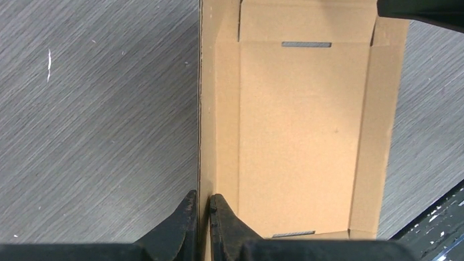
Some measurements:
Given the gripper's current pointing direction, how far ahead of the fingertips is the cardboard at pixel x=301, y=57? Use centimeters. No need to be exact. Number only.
17
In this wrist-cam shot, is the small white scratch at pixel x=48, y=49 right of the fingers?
No.
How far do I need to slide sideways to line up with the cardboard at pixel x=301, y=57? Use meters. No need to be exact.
right: 0.09
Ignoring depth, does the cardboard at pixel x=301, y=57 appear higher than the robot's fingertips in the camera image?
Yes.
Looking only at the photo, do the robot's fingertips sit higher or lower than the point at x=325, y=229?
Higher.
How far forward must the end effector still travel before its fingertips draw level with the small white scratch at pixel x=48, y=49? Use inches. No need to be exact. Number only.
5
